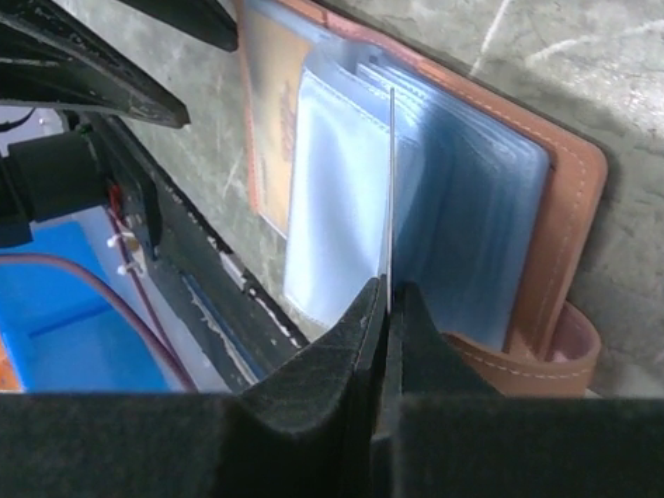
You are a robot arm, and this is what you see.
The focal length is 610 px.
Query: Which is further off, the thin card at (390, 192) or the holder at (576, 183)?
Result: thin card
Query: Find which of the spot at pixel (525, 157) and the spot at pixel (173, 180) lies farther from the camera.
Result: spot at pixel (173, 180)
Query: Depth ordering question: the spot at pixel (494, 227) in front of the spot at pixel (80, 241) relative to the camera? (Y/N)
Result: Y
